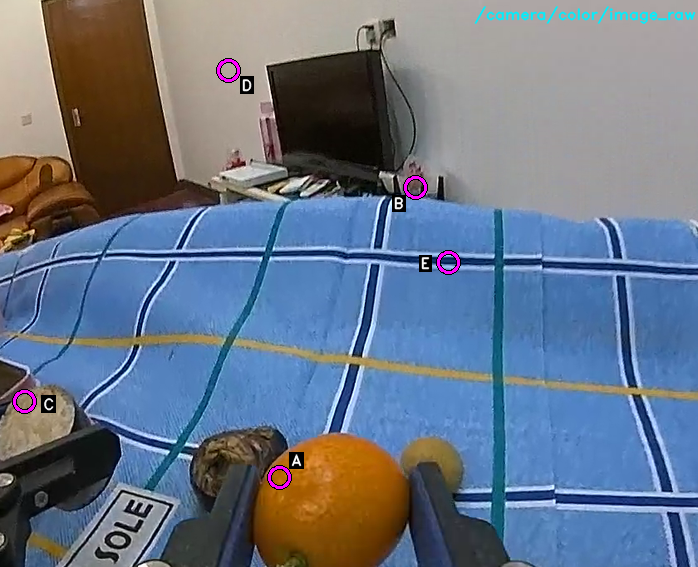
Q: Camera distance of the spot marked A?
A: 10.4 centimeters.
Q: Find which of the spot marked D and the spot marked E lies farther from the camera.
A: The spot marked D.
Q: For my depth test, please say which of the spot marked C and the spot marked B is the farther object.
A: The spot marked B.
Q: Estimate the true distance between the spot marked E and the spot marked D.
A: 299.3 centimeters.
